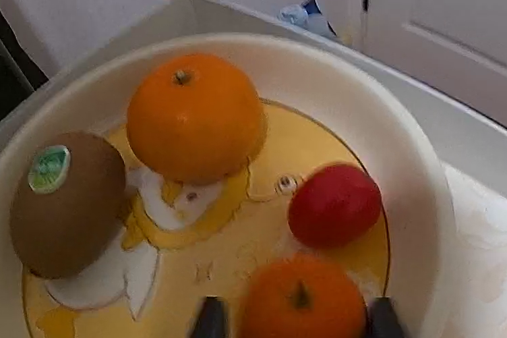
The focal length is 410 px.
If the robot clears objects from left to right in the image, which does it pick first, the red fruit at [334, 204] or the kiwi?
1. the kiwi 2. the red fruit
1

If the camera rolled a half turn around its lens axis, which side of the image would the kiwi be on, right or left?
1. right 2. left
1

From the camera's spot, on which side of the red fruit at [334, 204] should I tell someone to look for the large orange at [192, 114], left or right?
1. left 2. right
1

